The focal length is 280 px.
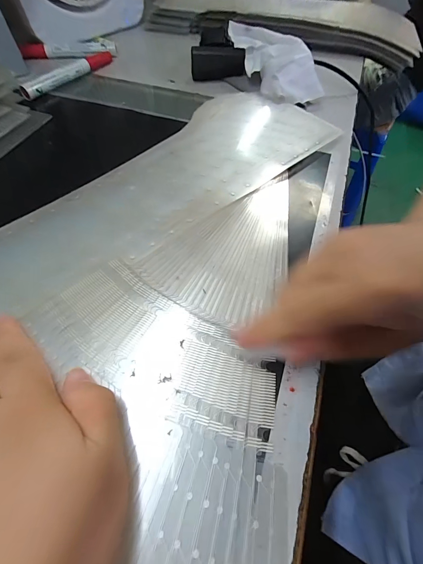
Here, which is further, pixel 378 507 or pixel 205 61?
pixel 205 61

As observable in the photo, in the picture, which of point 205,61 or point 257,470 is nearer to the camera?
point 257,470

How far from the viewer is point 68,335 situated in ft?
0.59

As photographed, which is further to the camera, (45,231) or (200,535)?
(45,231)

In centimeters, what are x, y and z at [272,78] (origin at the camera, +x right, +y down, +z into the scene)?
(7.4, -24.7, 34.4)

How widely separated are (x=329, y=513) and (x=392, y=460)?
3.78 inches

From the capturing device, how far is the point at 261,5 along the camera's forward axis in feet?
1.66

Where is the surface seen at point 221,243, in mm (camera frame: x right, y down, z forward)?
(8, -30, 223)

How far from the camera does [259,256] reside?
0.729 ft

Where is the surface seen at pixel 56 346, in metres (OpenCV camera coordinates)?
(-0.097, 0.040, 0.178)

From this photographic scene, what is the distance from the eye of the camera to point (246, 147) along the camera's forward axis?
289mm

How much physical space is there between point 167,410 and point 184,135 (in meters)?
0.27

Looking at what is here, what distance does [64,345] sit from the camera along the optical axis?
0.583 ft

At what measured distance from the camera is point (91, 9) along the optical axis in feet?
1.43

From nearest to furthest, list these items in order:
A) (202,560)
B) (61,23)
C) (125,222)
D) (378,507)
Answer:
(202,560)
(125,222)
(378,507)
(61,23)

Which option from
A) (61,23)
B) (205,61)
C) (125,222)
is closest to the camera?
(125,222)

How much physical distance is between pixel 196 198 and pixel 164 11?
0.43 metres

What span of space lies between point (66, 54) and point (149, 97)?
6.47 inches

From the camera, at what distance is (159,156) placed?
0.915 ft

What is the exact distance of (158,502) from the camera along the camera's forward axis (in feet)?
0.45

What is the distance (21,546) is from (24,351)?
9.4 cm

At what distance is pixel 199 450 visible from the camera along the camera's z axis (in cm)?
15.2

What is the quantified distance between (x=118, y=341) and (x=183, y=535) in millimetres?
104
